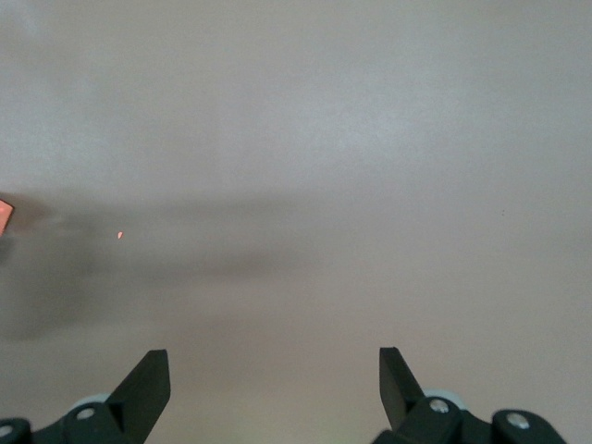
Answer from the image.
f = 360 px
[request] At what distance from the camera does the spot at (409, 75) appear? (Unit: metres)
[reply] 0.566 meters
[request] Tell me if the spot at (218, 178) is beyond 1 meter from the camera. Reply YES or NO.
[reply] NO
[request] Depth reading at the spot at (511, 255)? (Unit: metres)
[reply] 0.610 meters
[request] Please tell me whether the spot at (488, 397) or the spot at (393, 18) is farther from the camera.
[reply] the spot at (488, 397)
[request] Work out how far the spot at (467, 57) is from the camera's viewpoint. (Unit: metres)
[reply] 0.560 meters
